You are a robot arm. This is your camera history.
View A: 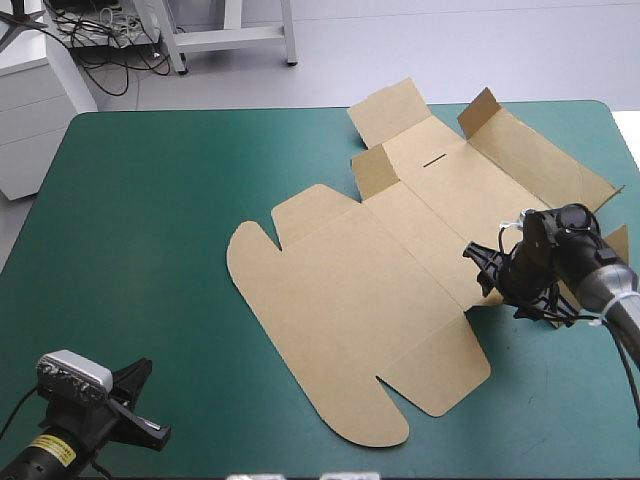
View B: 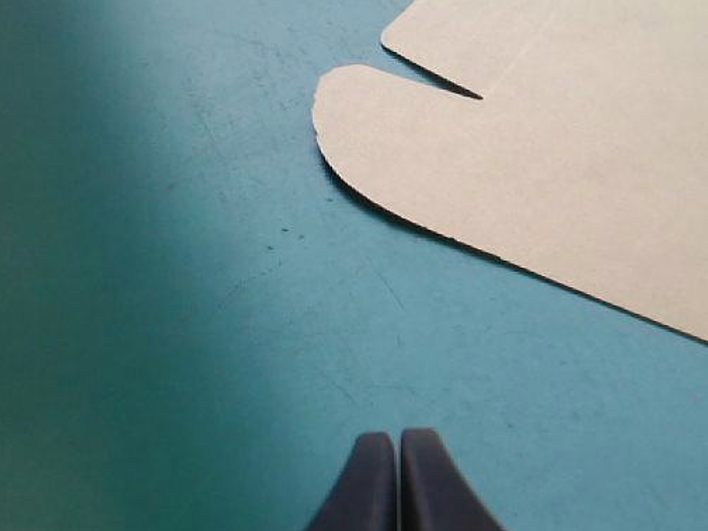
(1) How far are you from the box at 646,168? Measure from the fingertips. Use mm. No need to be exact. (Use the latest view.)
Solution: 271
